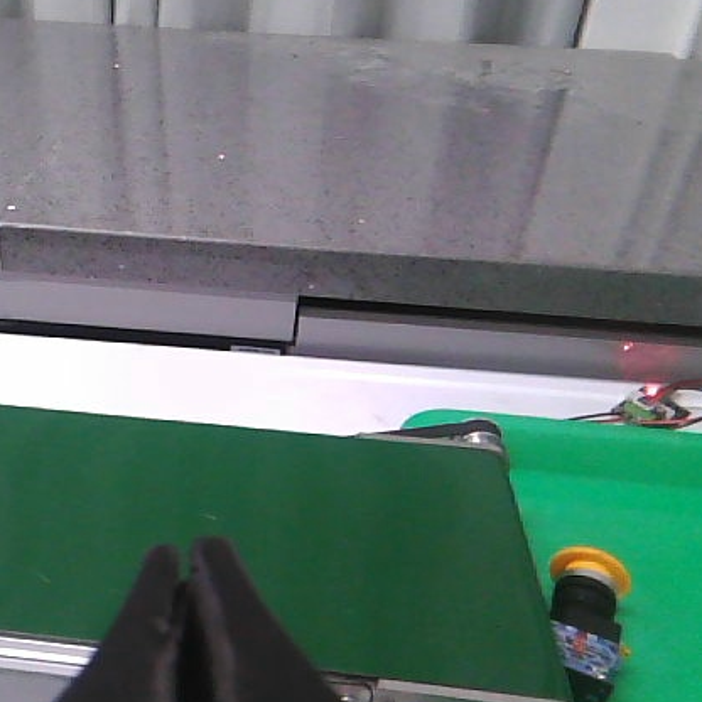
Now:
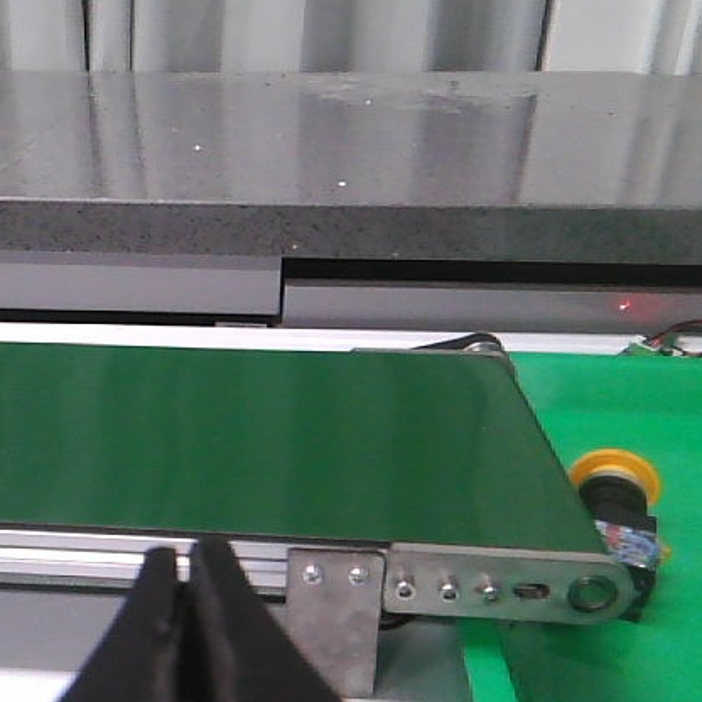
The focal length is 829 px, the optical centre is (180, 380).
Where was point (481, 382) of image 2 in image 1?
[473, 480]
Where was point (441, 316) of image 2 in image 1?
[448, 352]
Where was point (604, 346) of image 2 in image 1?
[605, 396]
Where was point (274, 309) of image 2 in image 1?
[288, 337]
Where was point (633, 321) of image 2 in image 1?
[637, 368]
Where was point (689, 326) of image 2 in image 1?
[687, 383]
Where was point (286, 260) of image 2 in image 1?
[302, 298]
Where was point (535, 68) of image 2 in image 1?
[573, 43]
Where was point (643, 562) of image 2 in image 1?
[604, 674]
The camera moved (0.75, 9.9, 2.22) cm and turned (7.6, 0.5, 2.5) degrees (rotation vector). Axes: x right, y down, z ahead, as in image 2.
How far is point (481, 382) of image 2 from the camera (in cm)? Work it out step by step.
Match in image 1: (473, 480)
Lens distortion: small
Corrected for the turn = (473, 480) rotated by (-7.6, -0.5, -2.5) degrees = (478, 580)
Disparity in y = 580 − 382 = 198 px
Pixels from centre = 580 − 380 = 200 px
Depth = (focal length × move down − pixels from centre × move ahead) / disparity = (829 × 9.9 − 200 × 2.22) / 198 = (8207.1 − 444) / 198 = 7763.1 / 198 = 39.2 cm
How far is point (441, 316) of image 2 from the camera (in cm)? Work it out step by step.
Match in image 1: (448, 352)
Lens distortion: small
Corrected for the turn = (448, 352) rotated by (-7.6, -0.5, -2.5) degrees = (442, 451)
Disparity in y = 451 − 316 = 135 px
Pixels from centre = 451 − 380 = 71 px
Depth = (focal length × move down − pixels from centre × move ahead) / disparity = (829 × 9.9 − 71 × 2.22) / 135 = (8207.1 − 157.62) / 135 = 8049.48 / 135 = 59.6 cm
